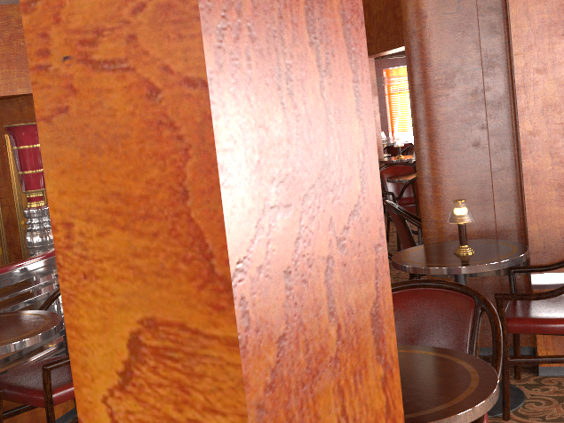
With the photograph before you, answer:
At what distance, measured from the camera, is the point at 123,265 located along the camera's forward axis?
0.87 m

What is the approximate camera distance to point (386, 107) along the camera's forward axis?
10.6 m

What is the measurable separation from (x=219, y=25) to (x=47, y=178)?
0.30 m

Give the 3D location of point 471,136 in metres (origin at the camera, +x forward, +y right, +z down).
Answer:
(4.26, 1.03, -0.41)

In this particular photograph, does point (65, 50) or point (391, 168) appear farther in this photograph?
point (391, 168)

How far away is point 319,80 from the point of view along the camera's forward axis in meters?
0.93

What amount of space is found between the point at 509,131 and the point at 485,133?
0.41 feet

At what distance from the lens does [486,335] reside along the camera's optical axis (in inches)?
173

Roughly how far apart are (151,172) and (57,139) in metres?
0.15

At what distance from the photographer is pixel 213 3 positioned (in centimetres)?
77

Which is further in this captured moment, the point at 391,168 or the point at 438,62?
the point at 391,168

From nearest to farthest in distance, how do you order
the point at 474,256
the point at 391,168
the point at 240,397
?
the point at 240,397
the point at 474,256
the point at 391,168

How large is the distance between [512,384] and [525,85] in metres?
1.48

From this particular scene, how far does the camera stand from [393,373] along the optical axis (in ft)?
3.53

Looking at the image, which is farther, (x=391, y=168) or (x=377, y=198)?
(x=391, y=168)

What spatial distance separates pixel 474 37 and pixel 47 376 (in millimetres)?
2720

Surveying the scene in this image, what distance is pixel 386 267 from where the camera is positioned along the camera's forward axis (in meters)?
1.07

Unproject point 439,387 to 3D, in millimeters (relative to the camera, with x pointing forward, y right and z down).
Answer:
(2052, 407, 456)

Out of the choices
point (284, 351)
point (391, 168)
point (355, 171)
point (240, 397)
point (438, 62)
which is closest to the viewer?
point (240, 397)

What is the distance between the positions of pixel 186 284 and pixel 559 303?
10.5 feet

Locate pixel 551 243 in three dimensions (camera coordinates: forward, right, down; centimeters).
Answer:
(391, 134, 16)

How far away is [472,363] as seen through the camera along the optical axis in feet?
7.25

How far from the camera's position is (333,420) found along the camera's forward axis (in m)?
0.94
